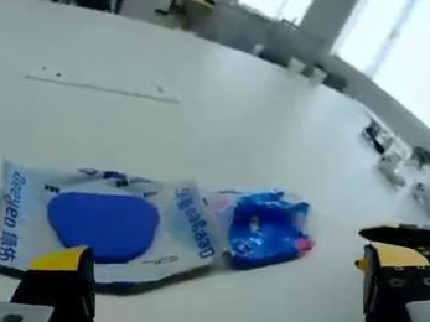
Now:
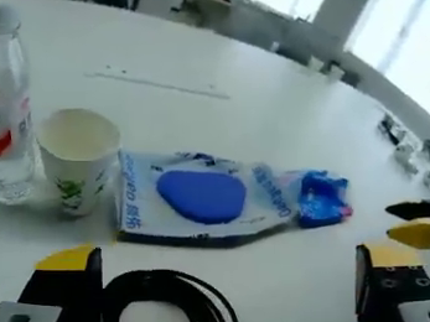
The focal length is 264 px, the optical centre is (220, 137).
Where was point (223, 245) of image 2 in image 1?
[114, 292]
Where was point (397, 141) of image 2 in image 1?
[382, 150]
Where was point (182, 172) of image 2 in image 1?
[81, 195]
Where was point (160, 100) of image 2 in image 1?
[89, 106]
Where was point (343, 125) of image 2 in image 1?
[320, 133]
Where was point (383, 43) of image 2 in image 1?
[372, 46]
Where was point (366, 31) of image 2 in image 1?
[354, 34]
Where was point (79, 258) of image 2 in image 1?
on the gripper
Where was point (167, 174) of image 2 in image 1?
[62, 196]
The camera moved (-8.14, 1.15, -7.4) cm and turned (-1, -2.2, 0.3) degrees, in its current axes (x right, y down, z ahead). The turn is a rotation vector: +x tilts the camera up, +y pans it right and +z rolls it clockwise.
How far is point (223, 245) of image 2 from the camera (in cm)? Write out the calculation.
Match in image 1: (114, 292)
Lens distortion: too large to triangulate
Depth ≈ 25.7 cm
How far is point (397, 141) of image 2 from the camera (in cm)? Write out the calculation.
Match in image 1: (382, 150)
Lens distortion: too large to triangulate
Depth ≈ 93.4 cm
